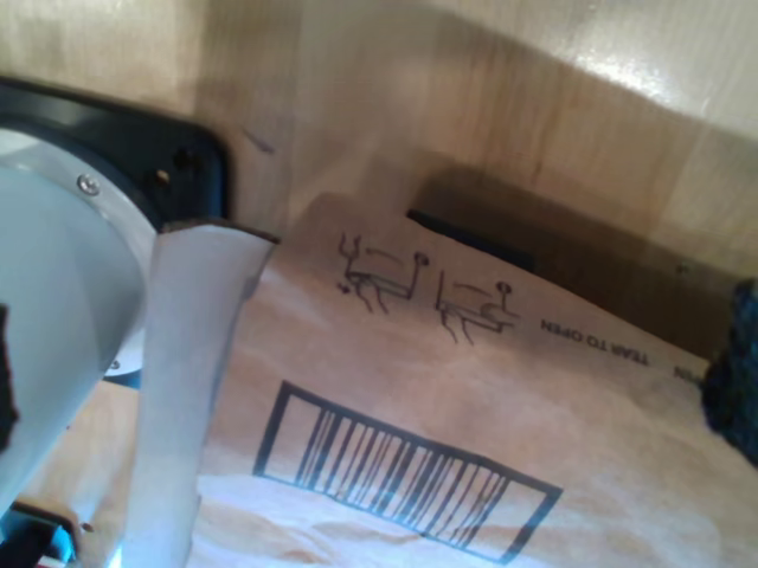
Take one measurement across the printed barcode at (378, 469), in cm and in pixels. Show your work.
Real size: about 7.5 cm
Endpoints: (267, 427), (535, 528)
Apparent size = sqrt((535 - 267)^2 + (528 - 427)^2) = 286 px
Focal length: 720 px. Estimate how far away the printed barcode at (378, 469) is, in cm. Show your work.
Distance = focal length * real size / apparent size = 720 * 7.5 / 286 = 18.9 cm
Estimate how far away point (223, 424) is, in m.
0.193
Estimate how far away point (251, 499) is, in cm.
21.7
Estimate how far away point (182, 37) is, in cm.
24.4
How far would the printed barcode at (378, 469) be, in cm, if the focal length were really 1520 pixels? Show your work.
Distance = focal length * real size / apparent size = 1520 * 7.5 / 286 = 39.9 cm
